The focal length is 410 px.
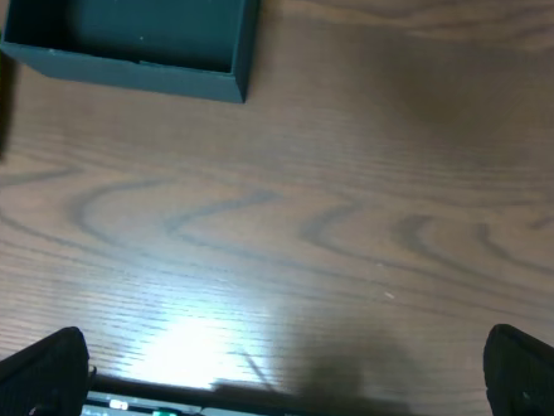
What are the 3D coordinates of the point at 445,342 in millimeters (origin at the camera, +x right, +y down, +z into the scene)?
(168, 134, 406)

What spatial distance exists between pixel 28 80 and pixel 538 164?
0.525 metres

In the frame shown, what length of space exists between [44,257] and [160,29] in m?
0.258

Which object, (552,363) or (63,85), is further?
(63,85)

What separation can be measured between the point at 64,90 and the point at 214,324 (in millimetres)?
281

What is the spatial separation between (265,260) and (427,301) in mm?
168

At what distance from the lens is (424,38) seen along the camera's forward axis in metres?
0.413

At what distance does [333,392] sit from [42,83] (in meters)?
0.428

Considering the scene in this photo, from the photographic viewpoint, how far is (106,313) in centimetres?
40.8

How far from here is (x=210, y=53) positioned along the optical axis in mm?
412

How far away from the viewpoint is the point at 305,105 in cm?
41.2

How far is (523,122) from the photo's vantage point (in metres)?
0.411

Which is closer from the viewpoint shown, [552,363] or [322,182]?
[552,363]

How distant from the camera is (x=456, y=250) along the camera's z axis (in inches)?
16.06

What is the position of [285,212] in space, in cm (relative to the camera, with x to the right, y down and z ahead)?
(0.8, 0.4, 40.9)

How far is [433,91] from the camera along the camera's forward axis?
1.350 feet

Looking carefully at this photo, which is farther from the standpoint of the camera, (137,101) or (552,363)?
(137,101)

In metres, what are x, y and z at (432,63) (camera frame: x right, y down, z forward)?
(0.158, -0.146, 0.412)

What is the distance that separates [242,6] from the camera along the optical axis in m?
0.347

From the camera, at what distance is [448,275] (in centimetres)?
40.7

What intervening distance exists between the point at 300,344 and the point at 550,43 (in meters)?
0.398
